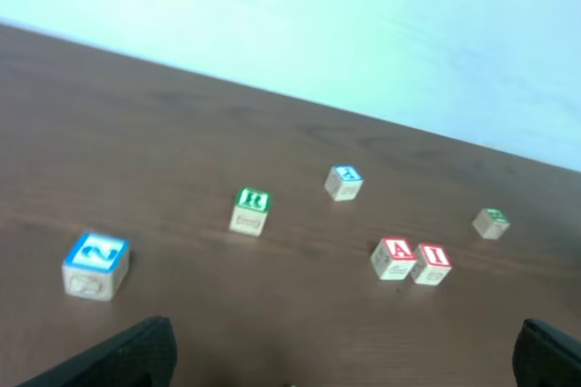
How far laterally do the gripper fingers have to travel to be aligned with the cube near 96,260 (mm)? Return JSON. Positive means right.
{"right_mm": -161}
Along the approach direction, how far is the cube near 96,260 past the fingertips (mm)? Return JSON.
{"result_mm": 129}
